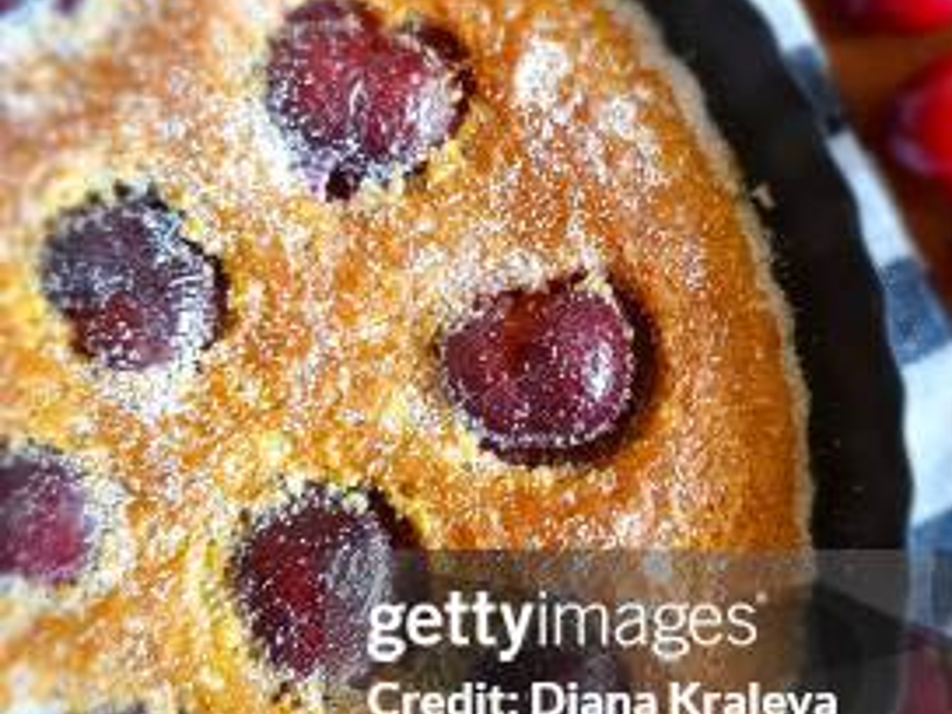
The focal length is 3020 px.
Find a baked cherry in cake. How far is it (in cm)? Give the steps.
Position in the image: (362, 96)
Edge pixels: (267, 78), (463, 113)
Size in pixels = √((463 − 267)² + (113 − 78)²) = 199 px
True size ≈ 2.7 cm
Distance = focal length × true size / size in pixels = 3020 × 2.7 / 199 = 41.0 cm
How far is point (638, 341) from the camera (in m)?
0.407
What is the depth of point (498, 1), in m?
0.415
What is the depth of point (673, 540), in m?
0.404
